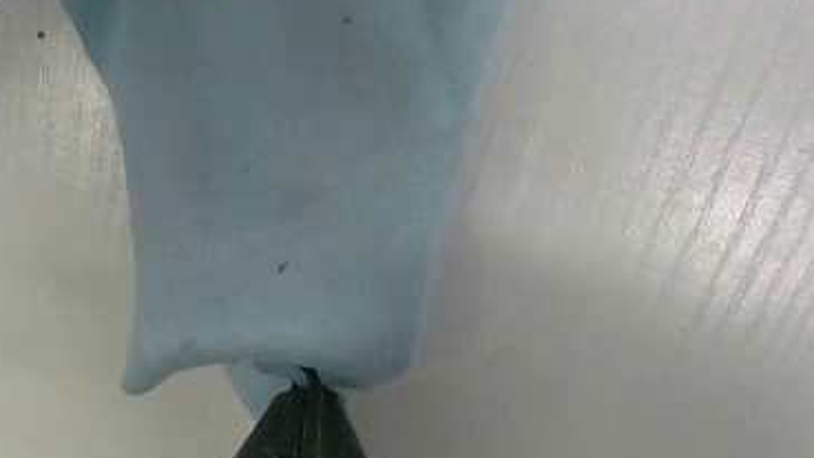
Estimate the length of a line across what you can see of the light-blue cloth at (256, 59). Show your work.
Actual size ≈ 6.2 cm
Endpoints: (77, 26), (475, 100)
Size in pixels = √((475 - 77)² + (100 - 26)²) = 405 px
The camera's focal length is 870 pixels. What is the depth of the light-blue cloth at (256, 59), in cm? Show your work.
Depth = focal length · actual size / size in pixels = 870 · 6.2 / 405 = 13.3 cm
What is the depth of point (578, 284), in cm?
13.5
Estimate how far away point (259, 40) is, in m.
0.124
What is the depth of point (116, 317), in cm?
15.3
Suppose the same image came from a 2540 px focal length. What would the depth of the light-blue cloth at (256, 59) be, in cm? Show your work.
Depth = focal length · actual size / size in pixels = 2540 · 6.2 / 405 = 38.9 cm
